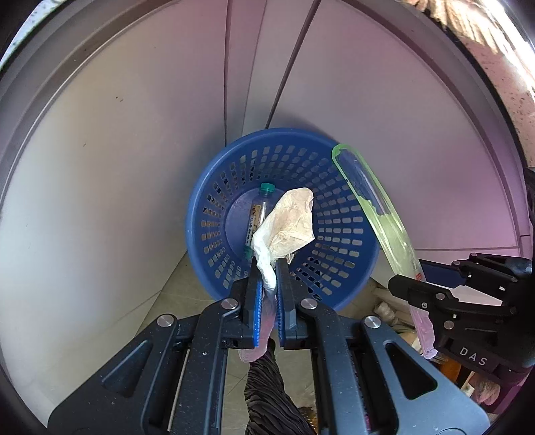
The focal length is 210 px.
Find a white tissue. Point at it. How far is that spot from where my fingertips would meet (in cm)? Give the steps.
Where the fingertips would meet: pixel (267, 266), depth ≈ 13.1 cm
White tissue: pixel (285, 231), depth ≈ 11.4 cm
Forward = object depth - fingertip depth = 11.4 - 13.1 = -1.7 cm
Right of the fingertips ≈ 1.0 cm
Down from the fingertips ≈ -2.4 cm
Total distance = √(forward² + right² + down²) = √((-1.7)² + 1.0² + (-2.4)²) = 3.1 cm
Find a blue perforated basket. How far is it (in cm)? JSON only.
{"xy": [335, 265], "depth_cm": 29.8}
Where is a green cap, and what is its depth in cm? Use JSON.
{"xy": [268, 187], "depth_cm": 40.6}
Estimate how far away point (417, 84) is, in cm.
10.3
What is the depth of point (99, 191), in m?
0.12
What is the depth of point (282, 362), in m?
0.58
